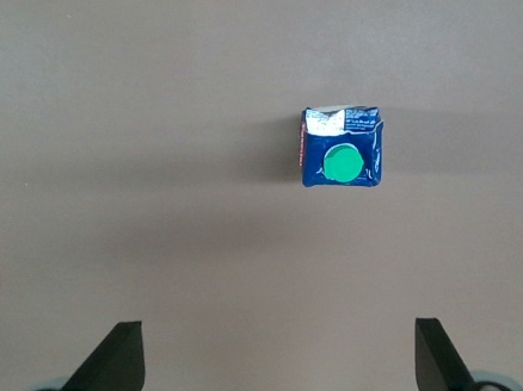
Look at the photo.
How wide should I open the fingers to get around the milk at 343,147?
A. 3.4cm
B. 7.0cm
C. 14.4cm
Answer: B.
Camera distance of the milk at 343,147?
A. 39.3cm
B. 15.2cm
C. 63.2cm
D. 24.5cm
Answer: A.
